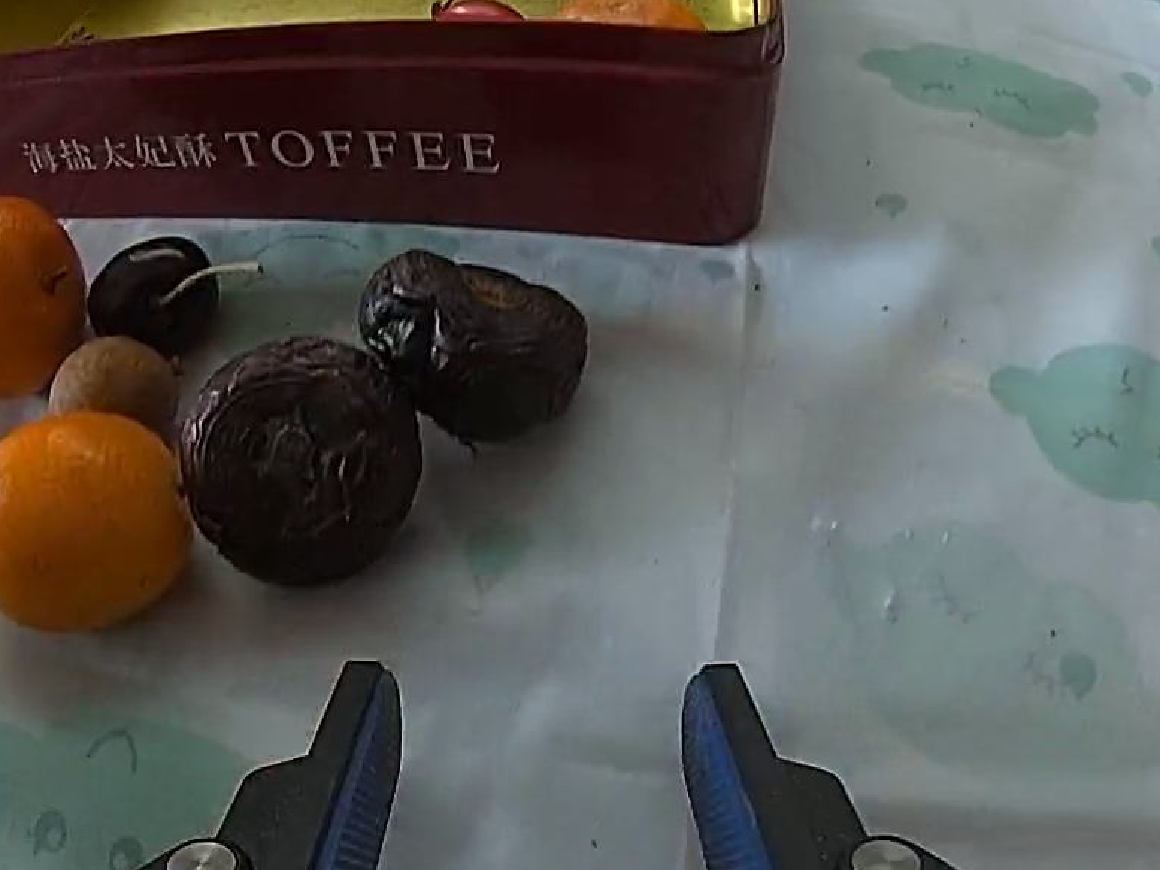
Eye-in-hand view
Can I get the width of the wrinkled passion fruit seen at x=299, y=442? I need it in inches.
About 1.5 in, judging by the image.
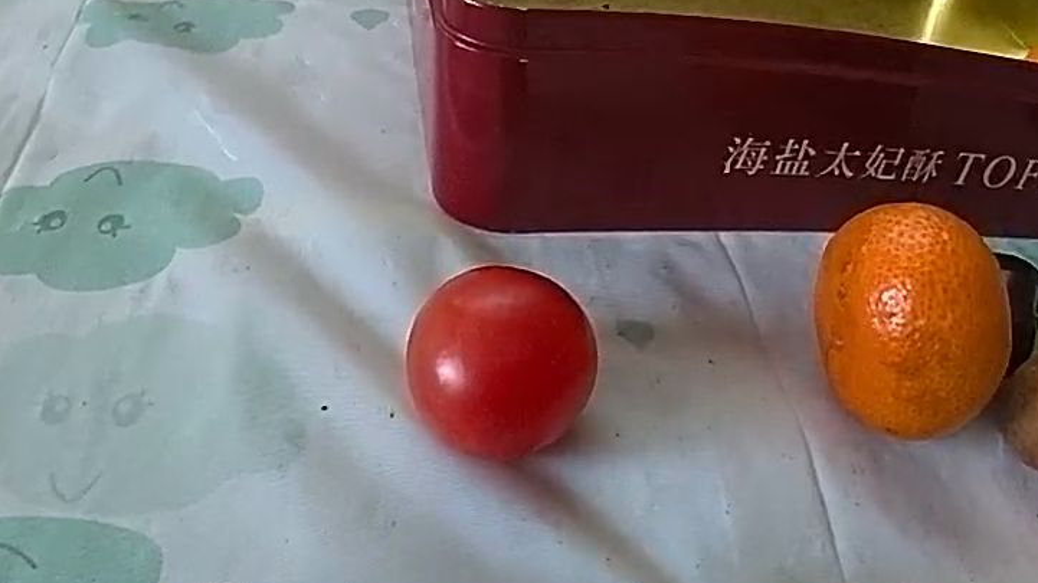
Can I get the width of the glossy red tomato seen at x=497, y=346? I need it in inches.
About 1.2 in, judging by the image.
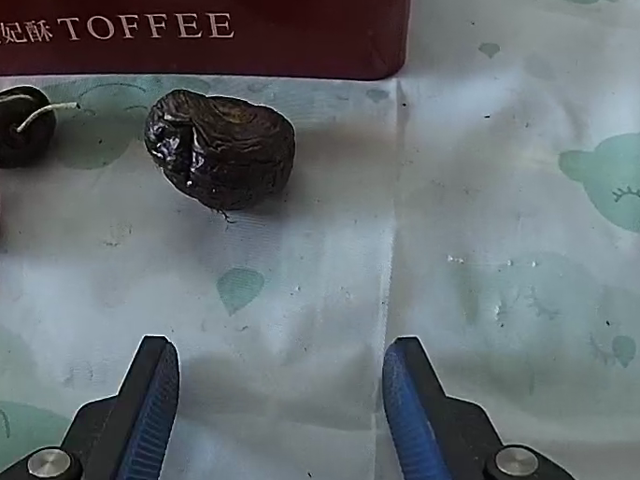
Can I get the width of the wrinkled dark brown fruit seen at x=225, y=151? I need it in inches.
About 1.5 in, judging by the image.
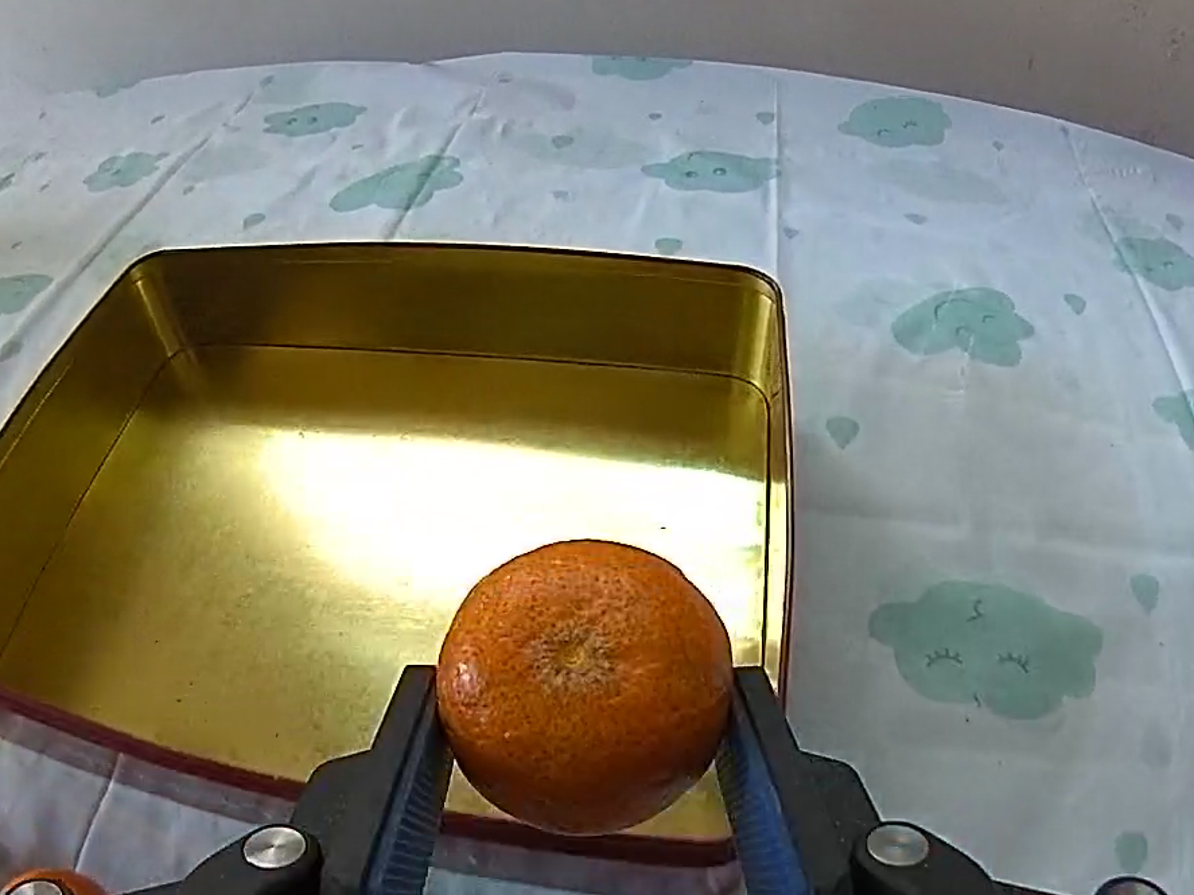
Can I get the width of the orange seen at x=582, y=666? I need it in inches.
About 1.5 in, judging by the image.
